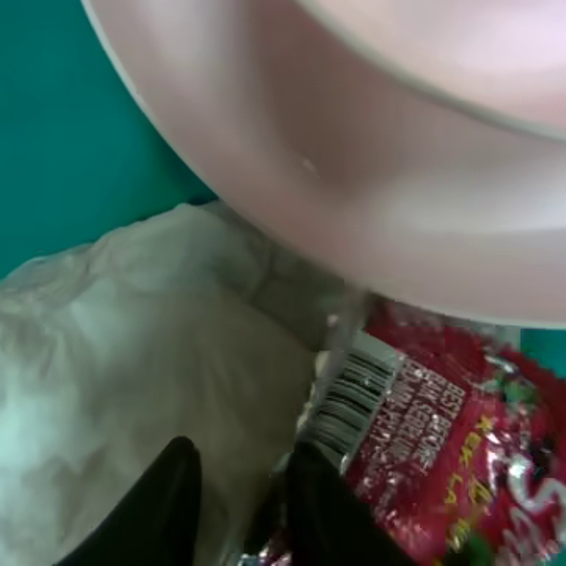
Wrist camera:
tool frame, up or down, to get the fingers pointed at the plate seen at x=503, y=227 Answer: up
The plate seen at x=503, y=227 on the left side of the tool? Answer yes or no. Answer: No.
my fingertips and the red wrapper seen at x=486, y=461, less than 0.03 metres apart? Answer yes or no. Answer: No.
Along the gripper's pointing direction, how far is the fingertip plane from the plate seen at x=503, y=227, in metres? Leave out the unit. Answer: 0.028
